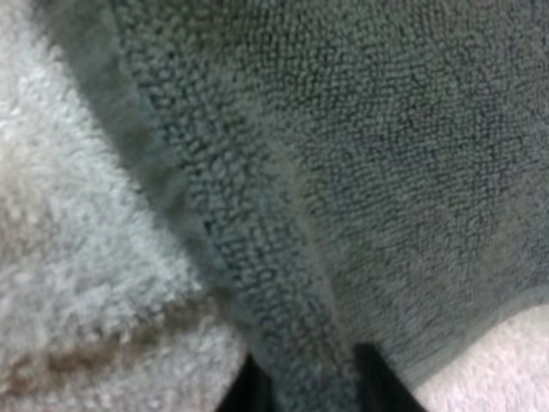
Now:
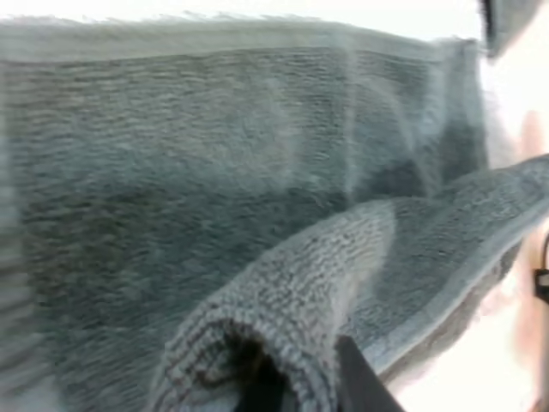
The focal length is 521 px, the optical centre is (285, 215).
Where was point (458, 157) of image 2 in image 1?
out of view
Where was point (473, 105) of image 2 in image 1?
out of view
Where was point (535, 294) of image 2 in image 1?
out of view
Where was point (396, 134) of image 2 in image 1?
out of view
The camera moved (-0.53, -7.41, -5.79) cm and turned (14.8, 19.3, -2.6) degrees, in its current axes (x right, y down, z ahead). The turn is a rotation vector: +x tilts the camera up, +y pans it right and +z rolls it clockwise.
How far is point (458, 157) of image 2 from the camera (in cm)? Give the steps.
Match in image 1: out of view, so can't triangulate
Depth by eye ≈ 22.6 cm
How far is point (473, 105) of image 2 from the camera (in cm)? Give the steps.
Match in image 1: out of view, so can't triangulate
Depth by eye ≈ 24.5 cm
